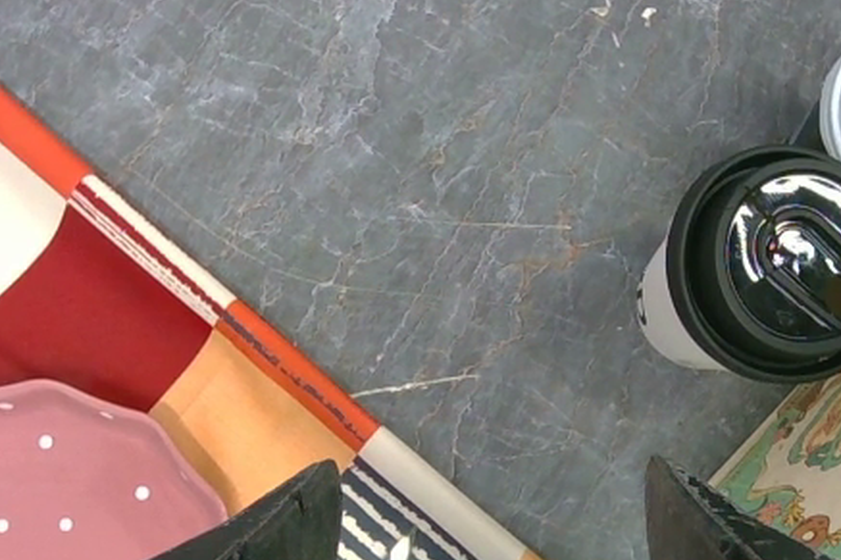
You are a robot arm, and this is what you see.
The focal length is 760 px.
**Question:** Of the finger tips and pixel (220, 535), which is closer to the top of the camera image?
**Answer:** the finger tips

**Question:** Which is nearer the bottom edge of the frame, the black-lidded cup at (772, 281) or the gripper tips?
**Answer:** the gripper tips

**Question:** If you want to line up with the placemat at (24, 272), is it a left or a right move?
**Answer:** left

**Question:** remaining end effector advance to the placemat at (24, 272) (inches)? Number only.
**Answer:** 7.6

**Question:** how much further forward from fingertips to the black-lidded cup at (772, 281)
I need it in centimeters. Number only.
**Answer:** 11.3

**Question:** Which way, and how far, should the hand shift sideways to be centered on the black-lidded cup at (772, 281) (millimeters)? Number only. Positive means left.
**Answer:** -97

